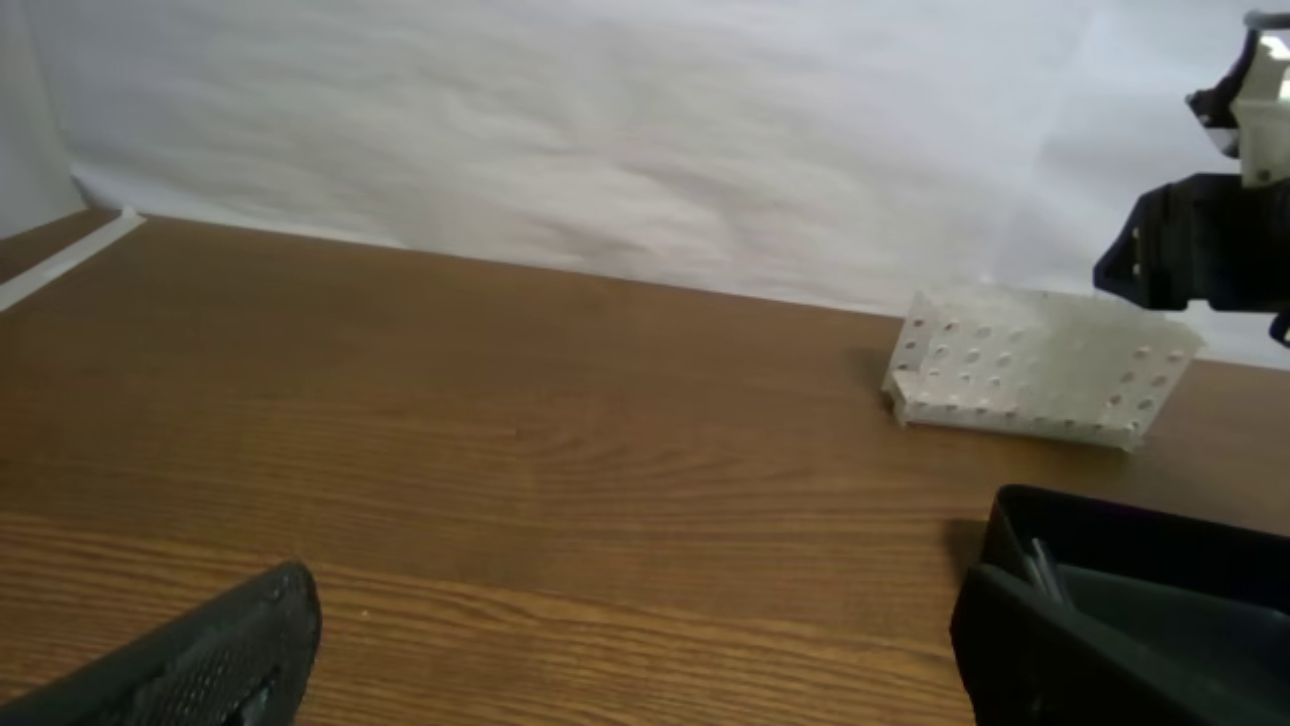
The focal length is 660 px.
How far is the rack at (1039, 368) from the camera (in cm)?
47.7
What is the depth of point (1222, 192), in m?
0.329
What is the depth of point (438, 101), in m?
0.577
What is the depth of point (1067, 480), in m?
0.436
